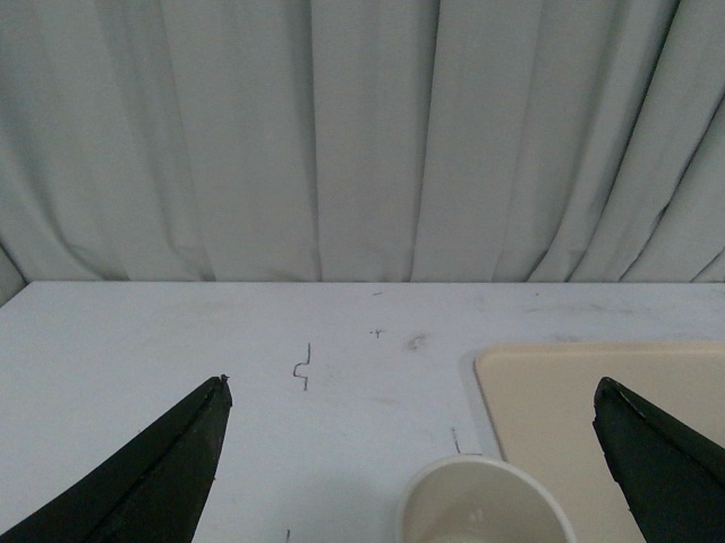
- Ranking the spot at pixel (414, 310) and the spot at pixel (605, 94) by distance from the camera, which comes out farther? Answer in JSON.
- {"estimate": "spot at pixel (414, 310)"}
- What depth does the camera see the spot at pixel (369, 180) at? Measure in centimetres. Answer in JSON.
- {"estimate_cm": 51.5}
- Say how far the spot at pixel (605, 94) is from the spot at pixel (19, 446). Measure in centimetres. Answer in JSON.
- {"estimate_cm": 64.6}
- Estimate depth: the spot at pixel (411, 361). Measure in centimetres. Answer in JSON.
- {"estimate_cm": 48.4}
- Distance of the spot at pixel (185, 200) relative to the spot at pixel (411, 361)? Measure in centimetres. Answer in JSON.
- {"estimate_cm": 32.5}
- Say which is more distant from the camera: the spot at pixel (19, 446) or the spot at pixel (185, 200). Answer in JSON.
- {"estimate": "spot at pixel (185, 200)"}
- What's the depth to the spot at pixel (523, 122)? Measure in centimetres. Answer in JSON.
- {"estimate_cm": 48.2}
